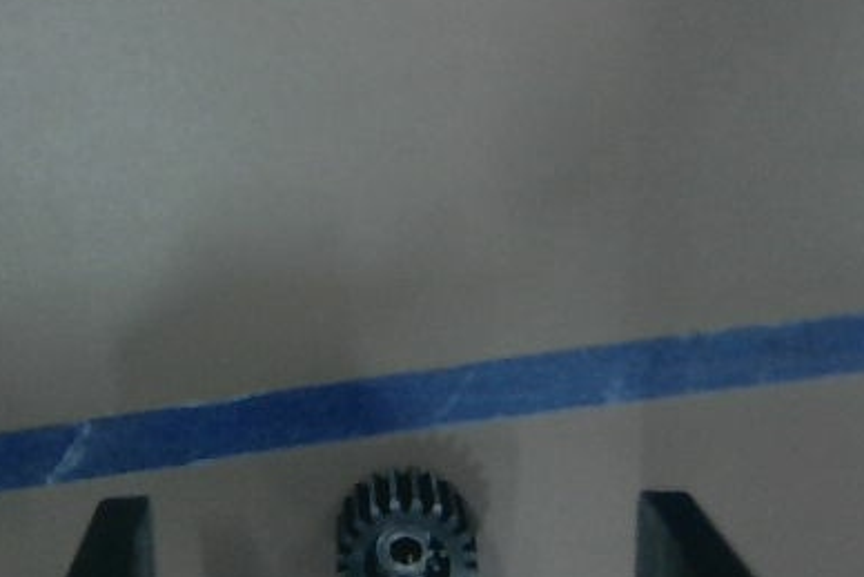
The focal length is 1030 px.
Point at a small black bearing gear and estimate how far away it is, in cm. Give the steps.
Position in the image: (406, 562)
Opposite edges: (337, 544), (475, 544)
Size in the image = 475 - 337 = 138 px
Real size ≈ 2.2 cm
Distance = focal length · real size / size in the image = 1030 · 2.2 / 138 = 16.4 cm
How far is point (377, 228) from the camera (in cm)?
15.9
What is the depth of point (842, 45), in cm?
15.3
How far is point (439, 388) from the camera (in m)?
0.164
